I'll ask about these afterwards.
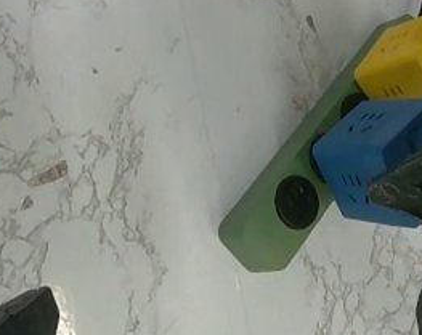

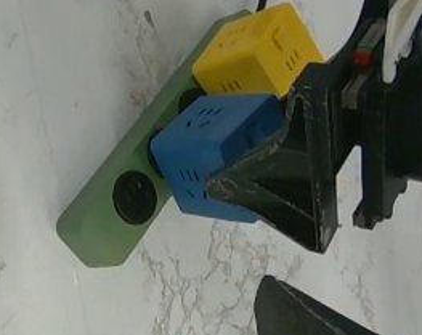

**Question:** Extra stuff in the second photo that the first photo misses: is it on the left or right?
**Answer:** right

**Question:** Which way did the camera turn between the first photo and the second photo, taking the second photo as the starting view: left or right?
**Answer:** left

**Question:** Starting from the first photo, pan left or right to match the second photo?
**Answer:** right

